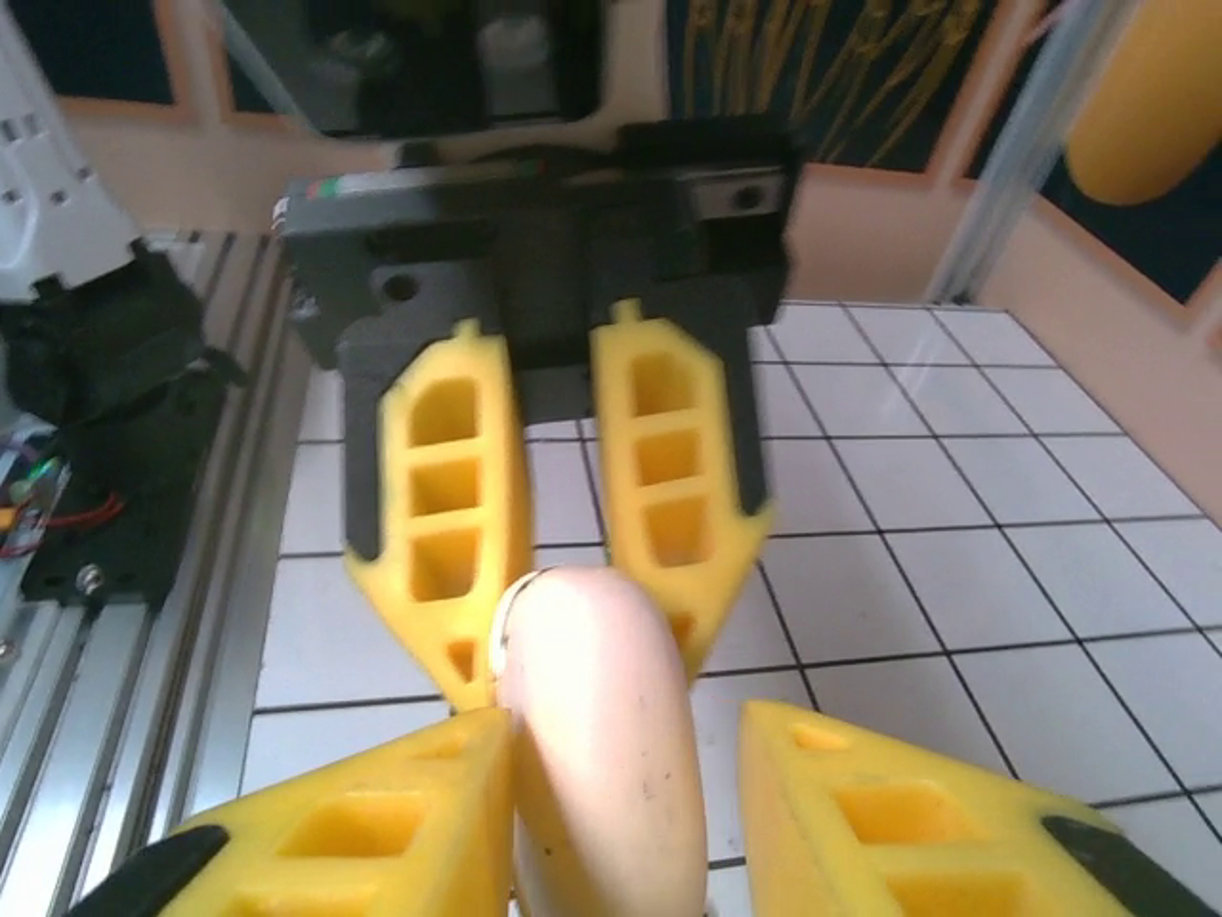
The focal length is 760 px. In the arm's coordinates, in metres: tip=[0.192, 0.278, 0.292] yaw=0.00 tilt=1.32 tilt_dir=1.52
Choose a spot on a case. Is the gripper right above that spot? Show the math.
Case: pixel (602, 707)
Where the gripper would land: (627, 744)
Offset right in the picture: about -0.005 m
Offset up in the picture: about -0.001 m
Picture right, in the arm's axes = (cos(yaw), sin(yaw)) = (cos(0.00), sin(0.00)) = (1.000, 0.000)
Picture up, in the arm's axes = (-sin(yaw), cos(yaw)) = (0.000, 1.000)
Move = offset right * picture right + offset up * picture up = -0.005 * (1.000, 0.000) + (-0.001) * (0.000, 1.000) = (-0.005, -0.001) m
Goal = tip + move = (0.192, 0.278) + (-0.005, -0.001) = (0.187, 0.277) m
Length of the move = sqrt((-0.005)^2 + (-0.001)^2) = 0.005 m
Lined up (within 0.02 m)? 0.005 < 0.02, so yes
